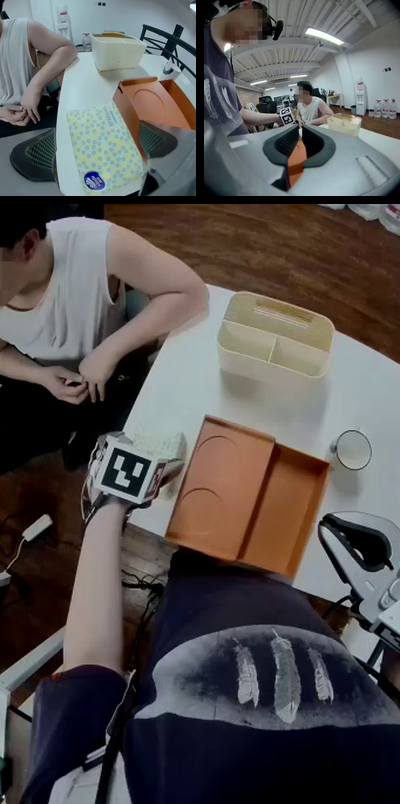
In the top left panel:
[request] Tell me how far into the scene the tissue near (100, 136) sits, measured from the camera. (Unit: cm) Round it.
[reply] about 16cm
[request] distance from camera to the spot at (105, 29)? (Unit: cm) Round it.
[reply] about 150cm
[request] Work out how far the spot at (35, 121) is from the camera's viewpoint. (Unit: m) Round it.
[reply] about 0.26m
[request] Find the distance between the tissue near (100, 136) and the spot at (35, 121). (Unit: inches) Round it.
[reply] about 11in
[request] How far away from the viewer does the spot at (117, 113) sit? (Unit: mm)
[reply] about 193mm
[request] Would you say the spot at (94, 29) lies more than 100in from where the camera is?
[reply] no
